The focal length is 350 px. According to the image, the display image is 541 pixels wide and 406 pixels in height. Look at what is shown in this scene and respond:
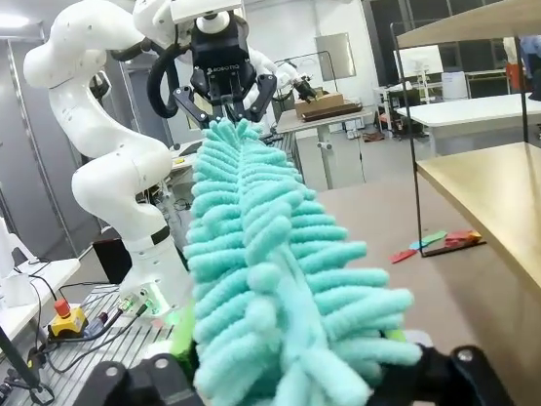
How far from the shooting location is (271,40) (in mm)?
5427

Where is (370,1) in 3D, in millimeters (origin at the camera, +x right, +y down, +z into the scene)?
(1760, -3556, 5312)

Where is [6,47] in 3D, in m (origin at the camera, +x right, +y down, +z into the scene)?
(-2.535, -1.495, 2.436)

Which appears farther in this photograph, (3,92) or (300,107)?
(3,92)

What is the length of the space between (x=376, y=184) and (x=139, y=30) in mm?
668

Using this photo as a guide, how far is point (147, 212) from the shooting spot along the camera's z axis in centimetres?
74.6

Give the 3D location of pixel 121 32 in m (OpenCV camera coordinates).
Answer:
(-0.295, -0.336, 0.594)

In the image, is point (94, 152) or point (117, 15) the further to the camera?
point (94, 152)

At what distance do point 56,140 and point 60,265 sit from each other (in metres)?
3.122

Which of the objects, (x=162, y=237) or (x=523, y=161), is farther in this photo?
(x=162, y=237)

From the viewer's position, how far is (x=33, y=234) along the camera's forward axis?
117.74 inches

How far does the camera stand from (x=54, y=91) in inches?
26.48

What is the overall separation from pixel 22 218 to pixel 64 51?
3.047 metres

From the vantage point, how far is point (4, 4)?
1.969 meters

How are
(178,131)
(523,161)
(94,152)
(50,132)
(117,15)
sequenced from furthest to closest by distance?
(178,131) > (50,132) > (94,152) > (117,15) > (523,161)

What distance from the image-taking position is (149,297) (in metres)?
0.768

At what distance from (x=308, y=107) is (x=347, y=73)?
3.804m

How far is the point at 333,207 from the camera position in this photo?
2.694 ft

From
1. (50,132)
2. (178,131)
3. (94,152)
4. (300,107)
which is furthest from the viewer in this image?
(178,131)

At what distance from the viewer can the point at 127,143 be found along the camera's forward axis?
2.377ft

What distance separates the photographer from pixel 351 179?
3475 mm

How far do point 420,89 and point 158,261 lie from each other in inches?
207.64

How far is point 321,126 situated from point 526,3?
6.471ft
